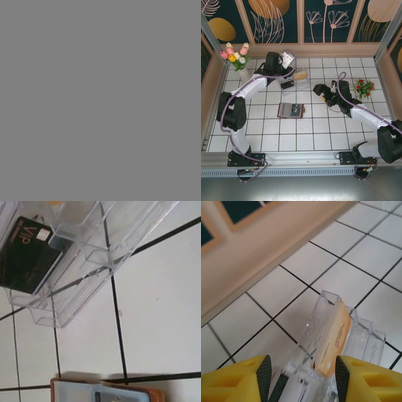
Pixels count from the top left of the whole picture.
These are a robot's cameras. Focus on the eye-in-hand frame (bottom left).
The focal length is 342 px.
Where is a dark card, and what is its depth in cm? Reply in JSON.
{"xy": [29, 256], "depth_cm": 30.7}
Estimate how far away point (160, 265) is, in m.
0.250
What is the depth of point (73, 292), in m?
0.339
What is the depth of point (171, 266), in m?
0.242
